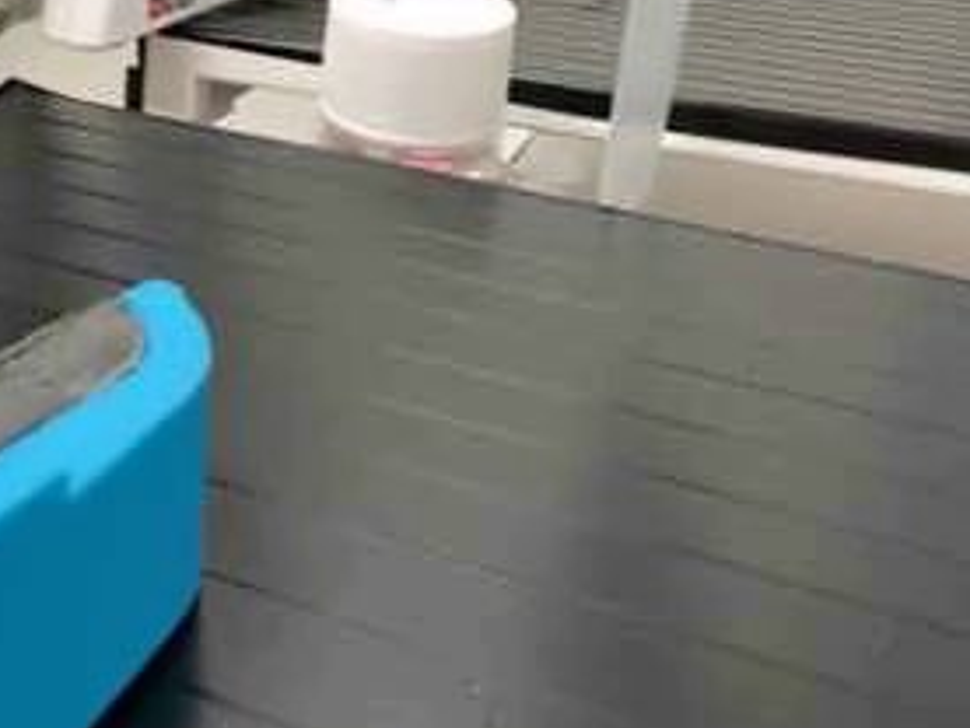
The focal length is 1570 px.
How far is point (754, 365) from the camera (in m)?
0.220
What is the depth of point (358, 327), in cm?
22.8
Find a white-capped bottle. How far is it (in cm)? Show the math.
Location: (421, 68)
Endpoints: (322, 60), (510, 81)
Apparent span = √((510 - 322)² + (81 - 60)²) = 189 px
Physical span ≈ 3.6 cm
Depth = focal length × physical span / apparent span = 1570 × 3.6 / 189 = 29.9 cm
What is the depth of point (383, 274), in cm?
24.5
